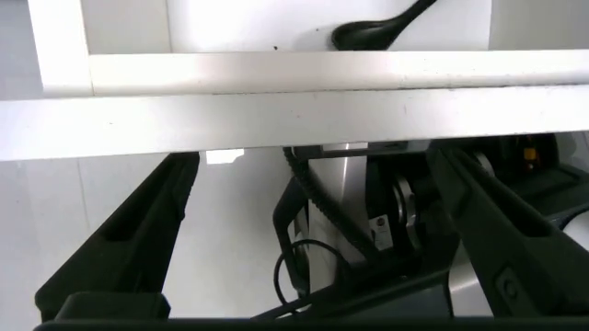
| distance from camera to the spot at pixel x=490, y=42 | 282 mm |
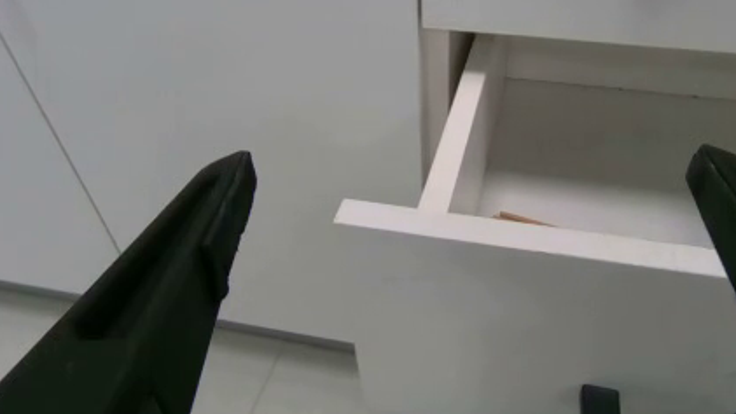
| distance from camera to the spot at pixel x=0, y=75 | 581 mm |
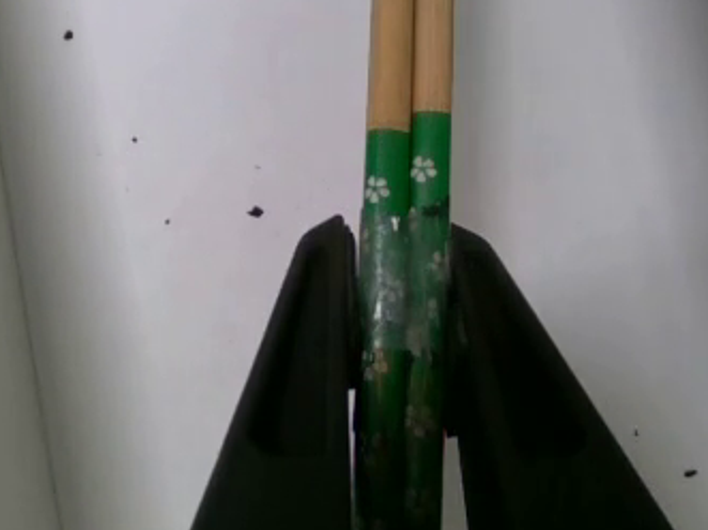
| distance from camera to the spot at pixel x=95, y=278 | 208 mm |
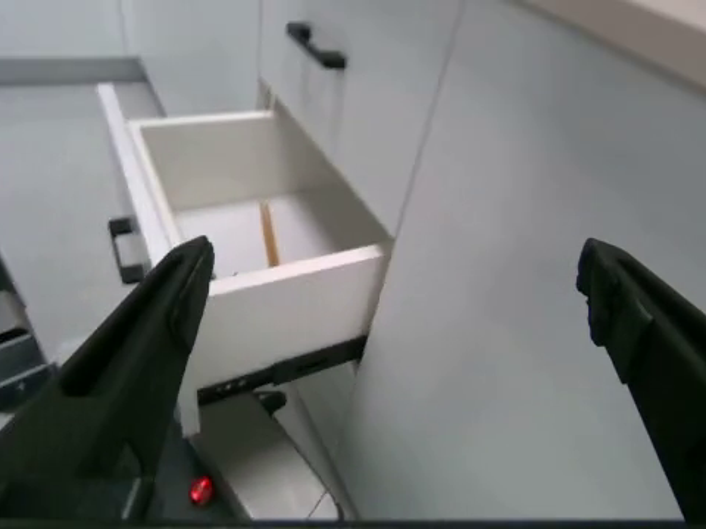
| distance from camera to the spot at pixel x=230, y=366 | 489 mm |
